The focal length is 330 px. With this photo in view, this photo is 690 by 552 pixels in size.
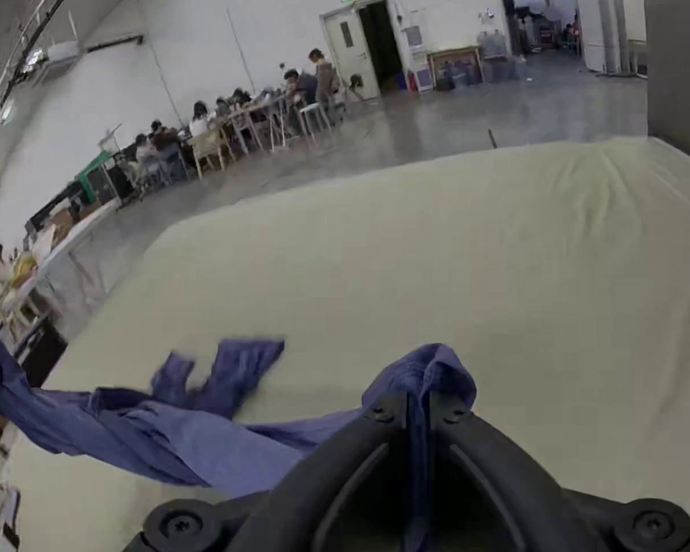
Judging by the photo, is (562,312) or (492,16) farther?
(492,16)

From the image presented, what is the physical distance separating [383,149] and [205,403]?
3019 mm

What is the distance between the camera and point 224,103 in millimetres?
5790

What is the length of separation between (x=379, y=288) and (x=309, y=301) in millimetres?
131

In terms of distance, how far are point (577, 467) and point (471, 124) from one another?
3450 mm

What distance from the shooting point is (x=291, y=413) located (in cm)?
41.3

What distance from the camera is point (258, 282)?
71.0 cm

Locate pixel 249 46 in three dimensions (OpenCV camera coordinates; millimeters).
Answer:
(-2384, -4958, 5945)

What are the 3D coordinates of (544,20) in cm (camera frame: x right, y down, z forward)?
(397.8, -559.7, 459.6)

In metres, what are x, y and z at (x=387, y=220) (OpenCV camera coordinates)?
(0.094, -0.127, 0.731)

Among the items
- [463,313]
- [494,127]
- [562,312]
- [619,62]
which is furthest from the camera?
[619,62]

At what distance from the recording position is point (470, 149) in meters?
2.338

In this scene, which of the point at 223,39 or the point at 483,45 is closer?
the point at 483,45

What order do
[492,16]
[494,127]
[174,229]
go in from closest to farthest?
[174,229] < [494,127] < [492,16]

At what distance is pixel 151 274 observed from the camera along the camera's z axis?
1.008 meters

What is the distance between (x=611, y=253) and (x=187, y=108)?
9138mm

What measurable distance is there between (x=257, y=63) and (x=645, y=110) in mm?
7258

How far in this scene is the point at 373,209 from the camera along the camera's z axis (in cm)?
79.8

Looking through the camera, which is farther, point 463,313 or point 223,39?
point 223,39

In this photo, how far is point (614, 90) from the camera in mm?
2991

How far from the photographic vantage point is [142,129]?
7700 mm

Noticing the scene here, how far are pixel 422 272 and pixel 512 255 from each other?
0.522 feet

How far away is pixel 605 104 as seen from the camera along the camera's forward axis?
8.424 ft
